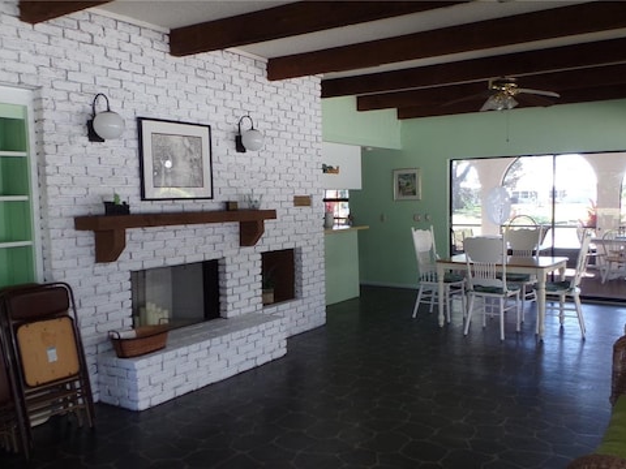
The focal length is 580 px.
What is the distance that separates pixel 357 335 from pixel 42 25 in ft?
12.4

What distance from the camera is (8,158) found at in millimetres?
3917

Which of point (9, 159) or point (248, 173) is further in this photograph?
point (248, 173)

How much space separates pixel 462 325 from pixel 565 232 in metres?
2.84

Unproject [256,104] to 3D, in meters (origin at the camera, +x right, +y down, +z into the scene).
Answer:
(-0.52, -1.21, 5.41)

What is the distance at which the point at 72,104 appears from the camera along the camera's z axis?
394 centimetres

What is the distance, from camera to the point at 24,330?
357cm

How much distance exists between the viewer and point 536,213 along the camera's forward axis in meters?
8.15

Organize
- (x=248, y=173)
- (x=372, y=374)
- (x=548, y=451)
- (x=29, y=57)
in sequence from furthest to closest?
(x=248, y=173), (x=372, y=374), (x=29, y=57), (x=548, y=451)

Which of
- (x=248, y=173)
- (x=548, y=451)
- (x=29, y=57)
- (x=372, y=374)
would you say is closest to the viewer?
(x=548, y=451)

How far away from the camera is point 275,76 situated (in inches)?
214

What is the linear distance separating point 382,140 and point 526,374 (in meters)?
4.52

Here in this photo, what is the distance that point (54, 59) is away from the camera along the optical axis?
3834 millimetres

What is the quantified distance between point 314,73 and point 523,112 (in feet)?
11.9

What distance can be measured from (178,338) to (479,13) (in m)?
3.28

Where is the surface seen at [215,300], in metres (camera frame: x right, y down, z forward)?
(-0.86, 0.59, 5.21)

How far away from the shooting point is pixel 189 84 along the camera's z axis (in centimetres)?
476

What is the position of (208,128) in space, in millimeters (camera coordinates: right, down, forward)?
(-874, -890, 4899)

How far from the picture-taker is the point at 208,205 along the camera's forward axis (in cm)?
493

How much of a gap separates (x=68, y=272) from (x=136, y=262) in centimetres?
53

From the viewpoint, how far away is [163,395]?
13.4 ft

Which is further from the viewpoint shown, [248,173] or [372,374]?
[248,173]
